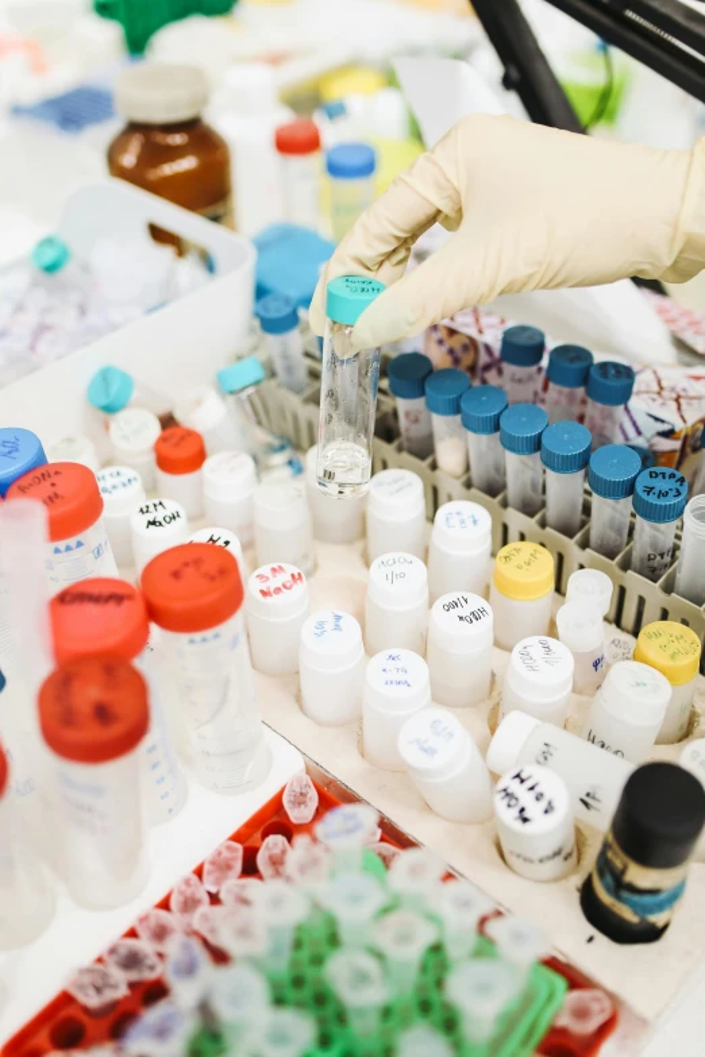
Depth estimate for the red bottle cap at (93, 709), please. Roughly is fine. Answer in a sentence.
Answer: It's roughly 44 centimeters from the lens.
Which is closer to where the photo was taken from, the blue-capped vial at (612, 497) or the plastic vial at (99, 776)? Answer in a sentence.
Answer: That would be the plastic vial.
How much more distant from the viewpoint is the surface at (654, 362) than the surface at (158, 620)? Roughly is fine. Tell me briefly.
Answer: 19 centimeters more distance.
Distance of the yellow-capped vial at (675, 668) from the lens? Roughly is fine. Answer in a sentence.
Answer: The depth is 54 centimeters.
